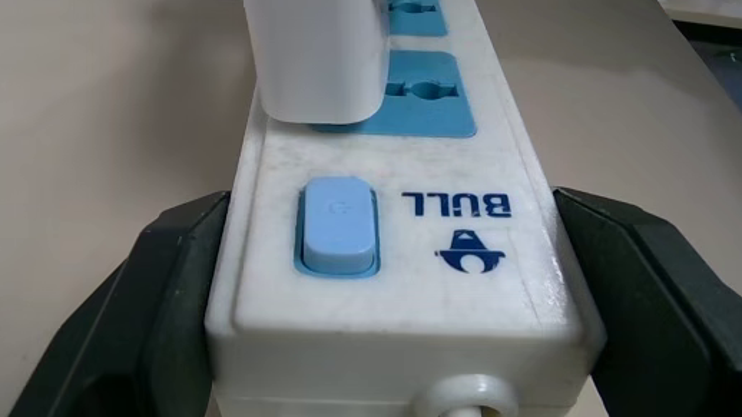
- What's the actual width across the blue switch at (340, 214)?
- Probably around 11 mm.
